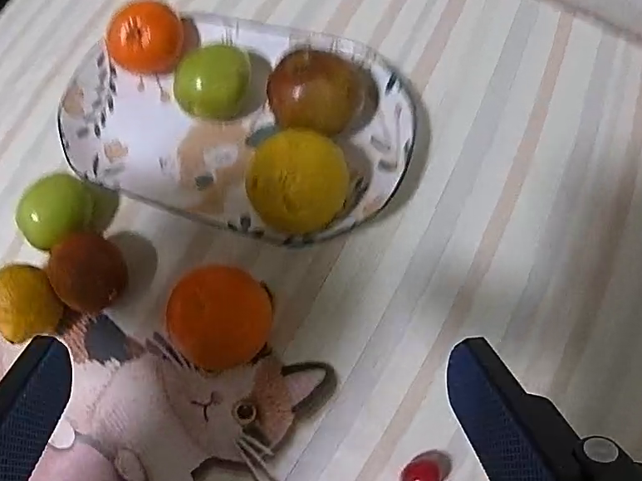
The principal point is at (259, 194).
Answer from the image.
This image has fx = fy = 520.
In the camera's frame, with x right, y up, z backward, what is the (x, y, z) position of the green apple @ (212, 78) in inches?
(-1.2, 3.3, -13.5)
